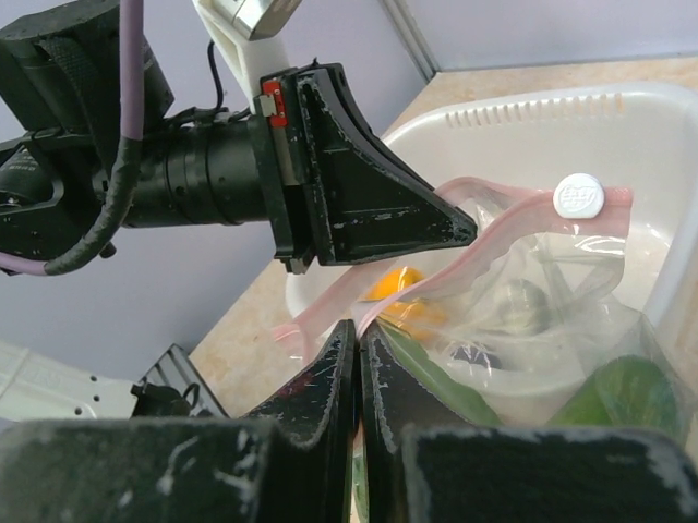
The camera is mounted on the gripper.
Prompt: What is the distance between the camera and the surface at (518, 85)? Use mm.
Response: 737

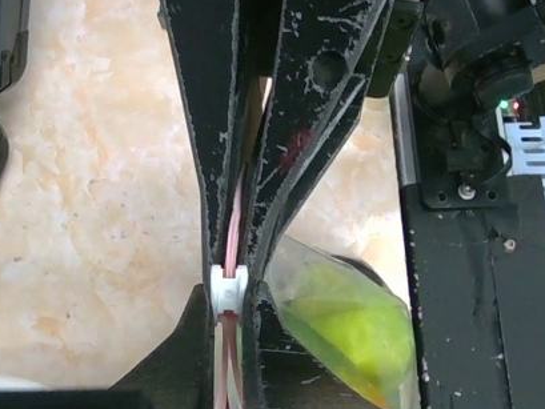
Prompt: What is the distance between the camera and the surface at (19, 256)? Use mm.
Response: 432

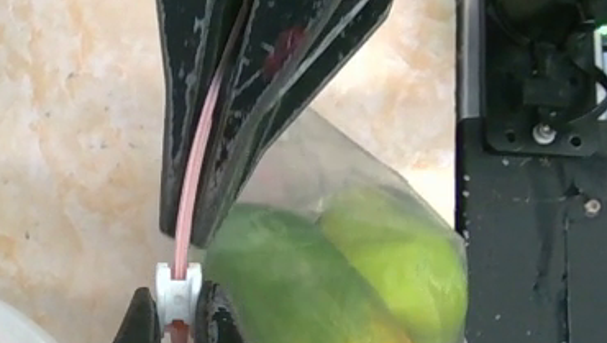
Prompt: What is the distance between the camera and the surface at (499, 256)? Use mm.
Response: 452

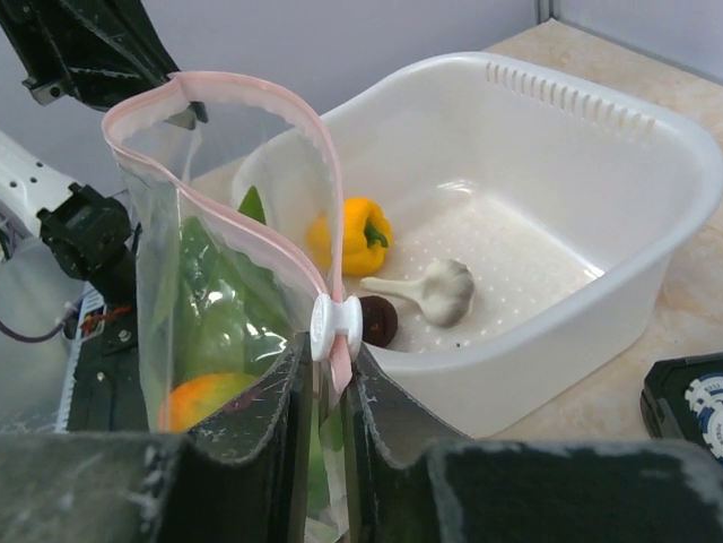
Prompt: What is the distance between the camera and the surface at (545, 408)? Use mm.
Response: 375

